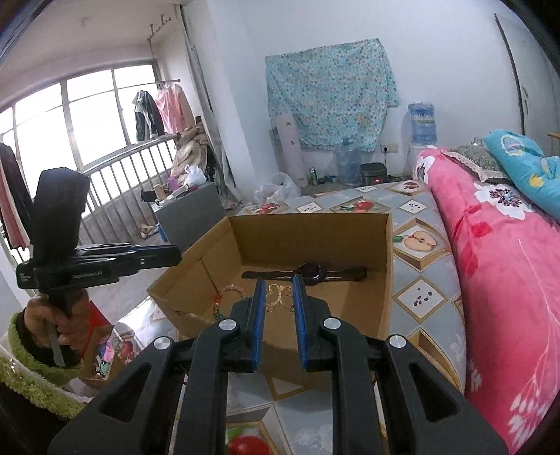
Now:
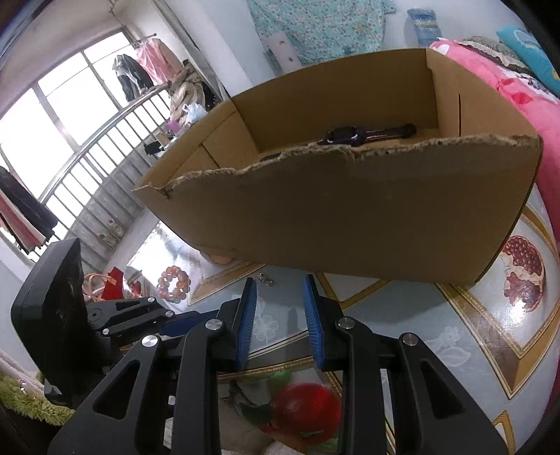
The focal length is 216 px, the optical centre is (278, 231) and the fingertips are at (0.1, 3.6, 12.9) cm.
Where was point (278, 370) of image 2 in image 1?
[233, 426]
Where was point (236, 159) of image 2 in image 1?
[224, 271]
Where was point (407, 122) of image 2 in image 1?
[363, 265]
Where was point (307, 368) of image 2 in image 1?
[252, 428]
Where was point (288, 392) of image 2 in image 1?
[239, 439]
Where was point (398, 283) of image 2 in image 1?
[313, 391]
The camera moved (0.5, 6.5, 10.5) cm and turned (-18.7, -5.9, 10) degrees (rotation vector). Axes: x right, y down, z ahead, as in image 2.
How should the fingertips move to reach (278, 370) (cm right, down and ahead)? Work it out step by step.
Same point in image 1: (233, 426)
Lens distortion: too large to triangulate
Depth by eye ≈ 13.2 cm
Right of the camera ≈ 0.0 cm
Down from the camera ≈ 10.0 cm
From the fingertips = (right, down, depth) − fingertips = (0.0, 10.0, 13.2) − (0.1, 3.6, 12.9) = (-0.1, 6.4, 0.3) cm
Would closing now pinch that exact spot? no
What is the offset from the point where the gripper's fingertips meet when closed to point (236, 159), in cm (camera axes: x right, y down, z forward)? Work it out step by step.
Same point in image 1: (224, 271)
Lens distortion: too large to triangulate
Depth by eye ≈ 31.3 cm
Right of the camera ≈ -6.5 cm
Down from the camera ≈ -11.0 cm
From the fingertips = (right, down, depth) − fingertips = (-6.5, -11.0, 31.3) − (0.1, 3.6, 12.9) = (-6.6, -14.6, 18.4) cm
Would closing now pinch that exact spot? no
